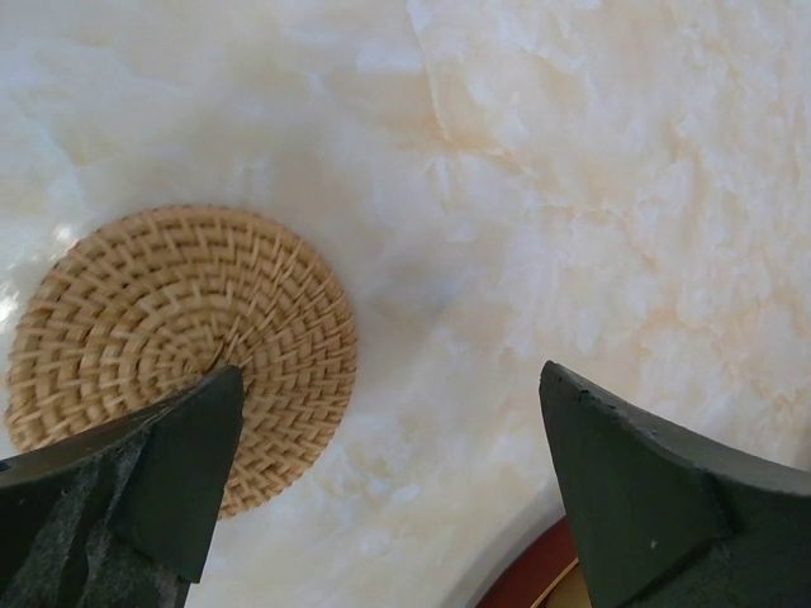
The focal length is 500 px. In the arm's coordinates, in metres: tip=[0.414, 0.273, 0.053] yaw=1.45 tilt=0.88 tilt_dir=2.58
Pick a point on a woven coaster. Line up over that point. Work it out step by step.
Woven coaster: at (178, 342)
Where the gripper would land: (356, 358)
Gap right in the picture ≈ -0.057 m
Gap up in the picture ≈ 0.009 m
Picture right, in the arm's axes = (cos(yaw), sin(yaw)) = (cos(1.45), sin(1.45)) = (0.121, 0.993)
Picture up, in the arm's axes = (-sin(yaw), cos(yaw)) = (-0.993, 0.121)
Move = gap right × picture right + gap up × picture up = -0.057 × (0.121, 0.993) + 0.009 × (-0.993, 0.121) = (-0.016, -0.056) m
New position = tip + move = (0.414, 0.273) + (-0.016, -0.056) = (0.398, 0.217) m
Distance to move = √((-0.016)² + (-0.056)²) = 0.058 m
Lined up to begin with (within 0.02 m)? 0.058 ≥ 0.02, so no
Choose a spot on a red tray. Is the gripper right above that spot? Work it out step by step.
Red tray: at (532, 576)
Where the gripper would land: (356, 358)
Gap right in the picture ≈ 0.082 m
Gap up in the picture ≈ -0.105 m
Picture right, in the arm's axes = (cos(yaw), sin(yaw)) = (cos(1.45), sin(1.45)) = (0.121, 0.993)
Picture up, in the arm's axes = (-sin(yaw), cos(yaw)) = (-0.993, 0.121)
Move = gap right × picture right + gap up × picture up = 0.082 × (0.121, 0.993) + (-0.105) × (-0.993, 0.121) = (0.114, 0.069) m
New position = tip + move = (0.414, 0.273) + (0.114, 0.069) = (0.528, 0.342) m
Distance to move = √(0.114² + 0.069²) = 0.133 m
Lined up (within 0.02 m)? 0.133 ≥ 0.02, so no
